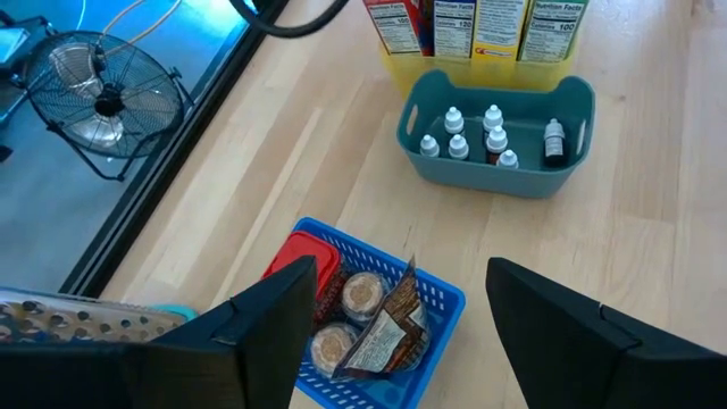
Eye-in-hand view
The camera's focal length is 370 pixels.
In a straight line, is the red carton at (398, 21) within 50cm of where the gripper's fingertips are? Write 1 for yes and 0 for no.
1
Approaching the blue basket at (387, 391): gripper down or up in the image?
down
